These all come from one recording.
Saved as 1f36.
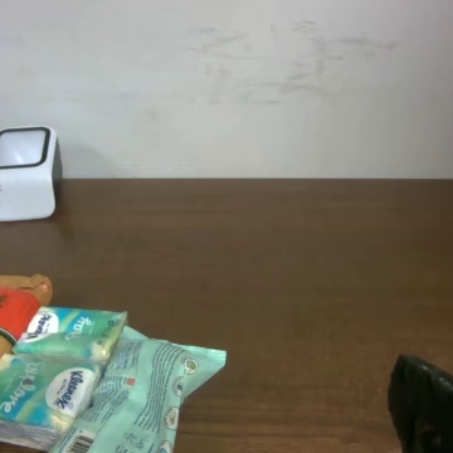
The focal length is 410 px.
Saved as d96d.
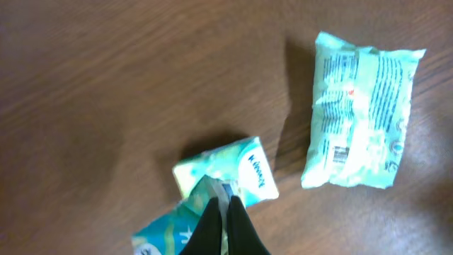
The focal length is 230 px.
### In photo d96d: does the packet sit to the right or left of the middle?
right

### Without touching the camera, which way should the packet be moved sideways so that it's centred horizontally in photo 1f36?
right

